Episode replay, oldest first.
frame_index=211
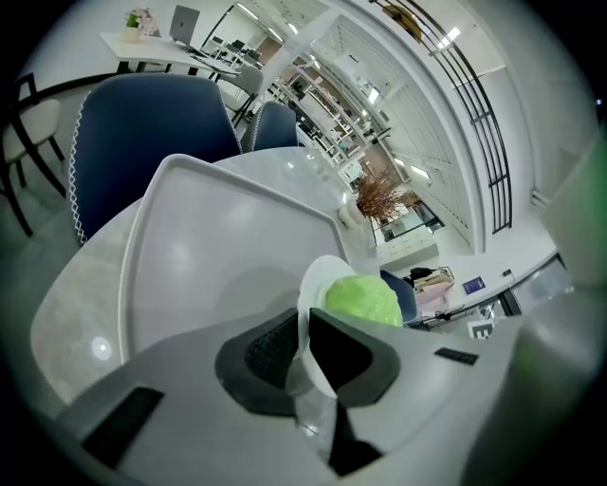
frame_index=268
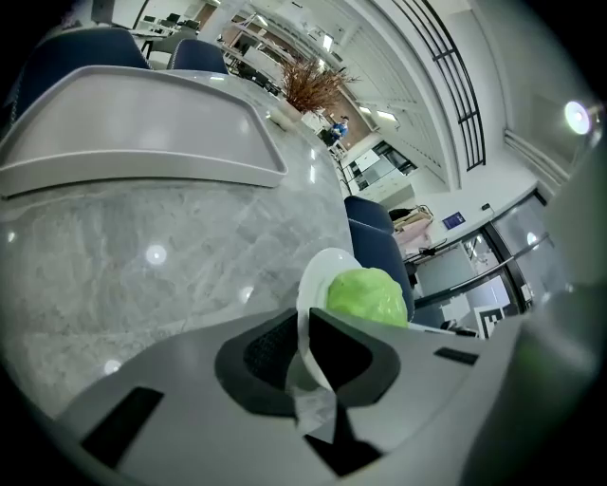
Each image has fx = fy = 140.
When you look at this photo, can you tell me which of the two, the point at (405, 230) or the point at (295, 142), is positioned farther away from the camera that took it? the point at (405, 230)
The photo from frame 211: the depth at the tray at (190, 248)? 0.132 metres
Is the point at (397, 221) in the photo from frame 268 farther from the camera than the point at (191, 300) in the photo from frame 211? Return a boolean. true
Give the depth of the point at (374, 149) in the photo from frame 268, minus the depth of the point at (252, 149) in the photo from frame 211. 4.742 metres
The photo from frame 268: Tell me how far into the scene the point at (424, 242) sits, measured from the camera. 2.473 metres
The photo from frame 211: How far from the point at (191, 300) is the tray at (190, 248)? 0.055 metres
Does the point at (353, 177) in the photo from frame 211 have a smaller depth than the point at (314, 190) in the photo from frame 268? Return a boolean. false
